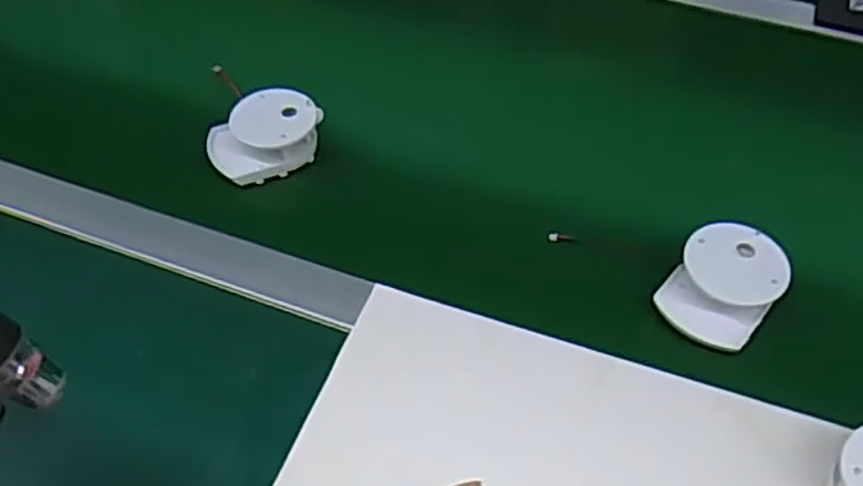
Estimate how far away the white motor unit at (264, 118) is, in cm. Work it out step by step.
Edge pixels: (220, 66), (221, 174)
Physical span ≈ 8.2 cm
Apparent span = sqrt((221 - 220)^2 + (174 - 66)^2) = 108 px
Focal length ≈ 780 px
Depth = focal length * physical span / apparent span = 780 * 8.2 / 108 = 59.2 cm
